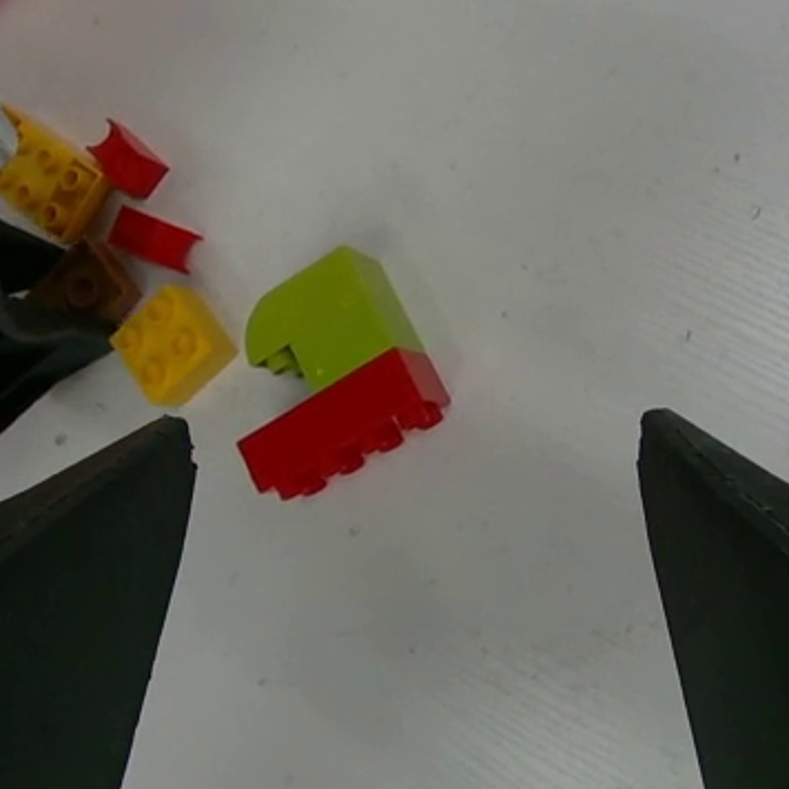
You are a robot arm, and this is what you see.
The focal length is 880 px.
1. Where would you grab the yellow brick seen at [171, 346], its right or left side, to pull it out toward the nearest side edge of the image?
left
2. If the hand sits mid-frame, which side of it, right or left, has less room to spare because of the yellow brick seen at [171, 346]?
left
